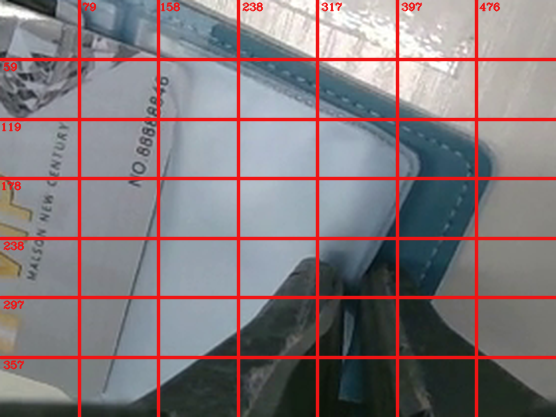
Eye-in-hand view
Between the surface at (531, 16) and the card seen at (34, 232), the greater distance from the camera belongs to the card seen at (34, 232).
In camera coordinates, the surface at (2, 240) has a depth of 17.2 centimeters.
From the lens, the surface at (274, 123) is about 14.6 centimeters away.
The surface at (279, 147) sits 14.7 centimeters from the camera.
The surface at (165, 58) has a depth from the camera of 14.8 centimeters.
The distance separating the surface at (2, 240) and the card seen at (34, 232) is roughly 0.8 centimeters.
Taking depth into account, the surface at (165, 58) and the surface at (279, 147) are 2.7 centimeters apart.
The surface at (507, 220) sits 14.1 centimeters from the camera.
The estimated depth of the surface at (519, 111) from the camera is 13.3 centimeters.
